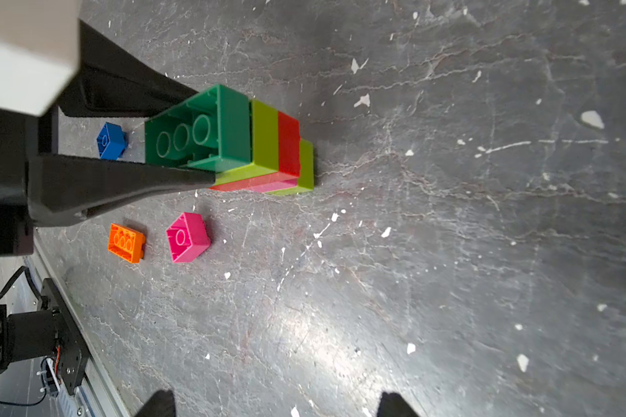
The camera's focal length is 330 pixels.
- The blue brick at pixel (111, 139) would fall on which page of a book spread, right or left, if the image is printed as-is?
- left
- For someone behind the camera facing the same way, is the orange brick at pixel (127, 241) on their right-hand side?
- no
